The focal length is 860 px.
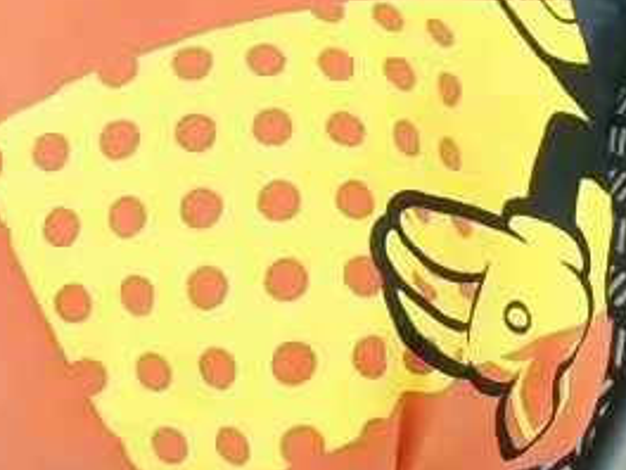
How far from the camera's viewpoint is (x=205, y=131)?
0.132 m

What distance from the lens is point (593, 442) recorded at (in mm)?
278

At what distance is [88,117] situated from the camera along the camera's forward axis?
5.10 inches

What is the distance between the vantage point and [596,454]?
27.3 cm

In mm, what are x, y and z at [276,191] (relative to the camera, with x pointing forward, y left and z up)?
(131, 6, 7)

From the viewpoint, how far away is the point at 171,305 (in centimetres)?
12.9

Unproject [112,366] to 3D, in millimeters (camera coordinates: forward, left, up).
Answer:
(130, 31, -20)

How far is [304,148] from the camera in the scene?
133 mm

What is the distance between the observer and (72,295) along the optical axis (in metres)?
0.129

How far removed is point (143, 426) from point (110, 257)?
0.087 ft

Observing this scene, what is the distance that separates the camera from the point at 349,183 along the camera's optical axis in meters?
0.132

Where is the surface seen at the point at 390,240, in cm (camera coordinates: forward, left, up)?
(12.9, -1.2, -0.1)

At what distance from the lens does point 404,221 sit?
5.13 inches
